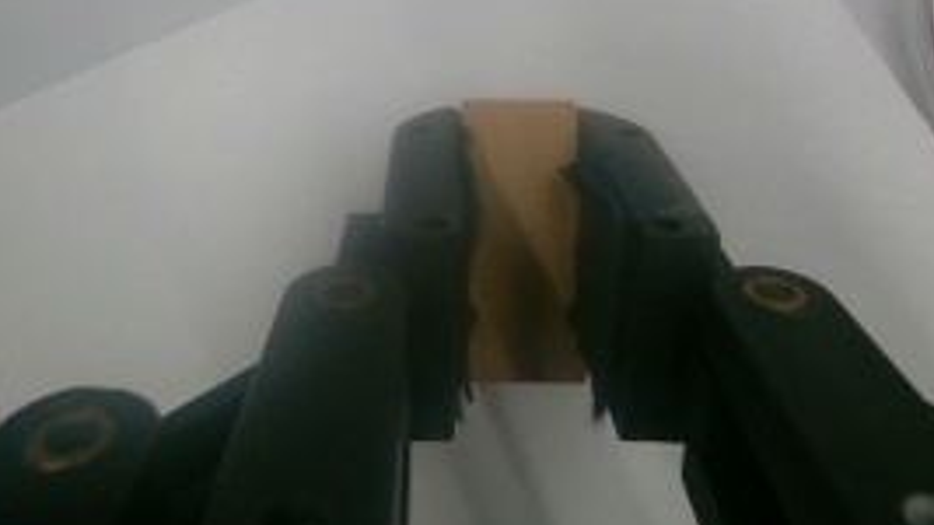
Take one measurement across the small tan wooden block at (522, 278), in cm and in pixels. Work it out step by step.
Real size ≈ 3.5 cm
Edge pixels: (521, 102), (524, 379)
Size in pixels = √((524 − 521)² + (379 − 102)²) = 277 px
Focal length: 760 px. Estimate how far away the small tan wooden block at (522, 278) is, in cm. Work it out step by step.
Depth = focal length × real size / size in pixels = 760 × 3.5 / 277 = 9.6 cm
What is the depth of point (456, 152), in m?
0.09
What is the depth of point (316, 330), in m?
0.07
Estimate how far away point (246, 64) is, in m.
0.12
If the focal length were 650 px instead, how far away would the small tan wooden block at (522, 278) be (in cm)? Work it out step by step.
Depth = focal length × real size / size in pixels = 650 × 3.5 / 277 = 8.2 cm
